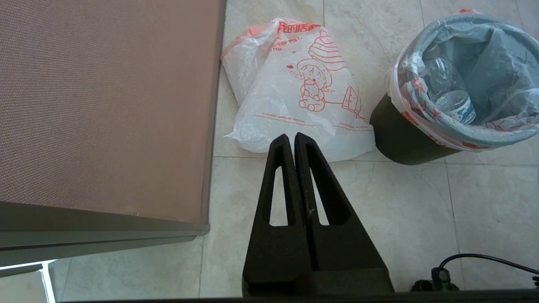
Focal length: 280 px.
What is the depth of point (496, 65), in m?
0.528
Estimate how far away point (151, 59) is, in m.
0.334
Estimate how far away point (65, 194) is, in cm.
20.4
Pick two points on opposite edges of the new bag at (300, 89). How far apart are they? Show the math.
True size ≈ 31.2 cm
Edge pixels: (233, 92), (357, 87)
Size in the image = √((357 - 233)² + (92 - 87)²) = 124 px
